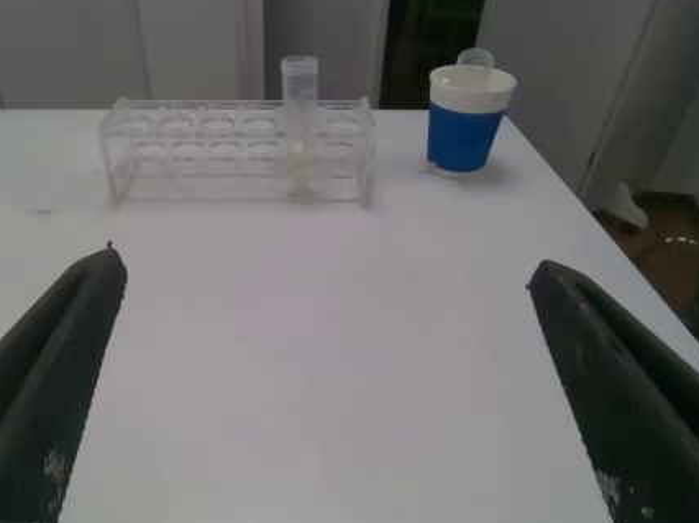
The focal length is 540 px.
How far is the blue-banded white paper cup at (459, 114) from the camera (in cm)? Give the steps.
Physical size ≈ 11.5 cm
Endpoints: (438, 170), (483, 52)
Size in the image = √((483 - 438)² + (170 - 52)²) = 126 px
Depth = focal length × physical size / size in the image = 540 × 11.5 / 126 = 49.3 cm
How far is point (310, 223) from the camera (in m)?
0.463
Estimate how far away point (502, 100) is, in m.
0.486
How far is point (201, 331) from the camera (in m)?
0.361
